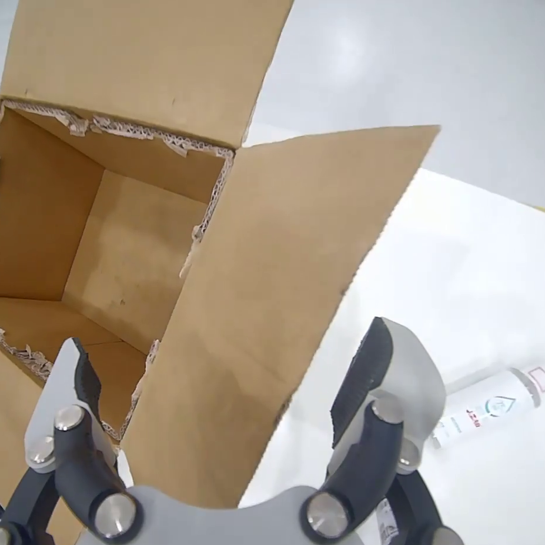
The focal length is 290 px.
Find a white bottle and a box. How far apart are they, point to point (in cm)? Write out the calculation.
White bottle: pixel (511, 392), depth ≈ 21.9 cm
Box: pixel (100, 204), depth ≈ 42.2 cm
Offset across the image ≈ 48.6 cm
Depth offset = 42.2 - 21.9 = 20.3 cm
Distance = √(offset across the image² + depth offset²) = √(48.6² + 20.3²) = 52.7 cm
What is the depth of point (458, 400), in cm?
24.0
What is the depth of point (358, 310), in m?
0.300
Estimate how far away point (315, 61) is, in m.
0.901
